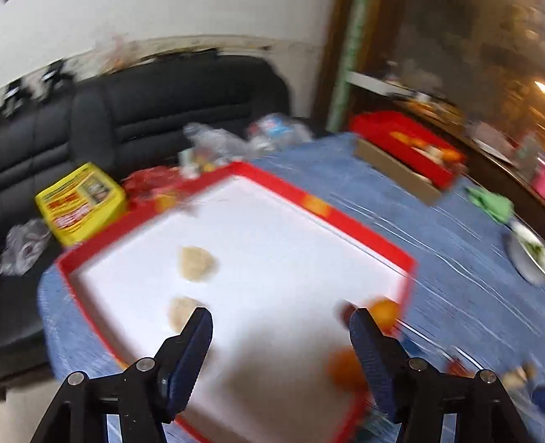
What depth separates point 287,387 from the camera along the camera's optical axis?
160 millimetres

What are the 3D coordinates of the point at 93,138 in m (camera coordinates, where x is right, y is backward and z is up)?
(-0.685, -0.779, 0.339)

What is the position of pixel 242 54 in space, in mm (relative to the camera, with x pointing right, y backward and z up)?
(-164, -1174, 912)

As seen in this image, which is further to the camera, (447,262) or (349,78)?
(349,78)

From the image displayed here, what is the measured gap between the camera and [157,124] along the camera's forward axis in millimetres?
925

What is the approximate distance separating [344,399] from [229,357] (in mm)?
96

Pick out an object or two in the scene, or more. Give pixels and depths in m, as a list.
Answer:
- red-rimmed tray (359, 227): 0.289 m

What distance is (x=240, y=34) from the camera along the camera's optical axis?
1.100m

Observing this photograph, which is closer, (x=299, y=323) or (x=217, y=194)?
(x=299, y=323)

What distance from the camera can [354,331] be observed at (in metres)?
0.102

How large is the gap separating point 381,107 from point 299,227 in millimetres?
963

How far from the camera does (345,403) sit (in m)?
0.153

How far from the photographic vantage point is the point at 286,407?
14.8 centimetres

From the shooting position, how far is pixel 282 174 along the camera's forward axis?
397 mm

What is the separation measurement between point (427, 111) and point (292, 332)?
1.015 meters

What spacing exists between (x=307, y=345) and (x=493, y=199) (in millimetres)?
610

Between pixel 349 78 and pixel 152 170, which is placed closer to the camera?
pixel 152 170

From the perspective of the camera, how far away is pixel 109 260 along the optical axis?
21.0 cm
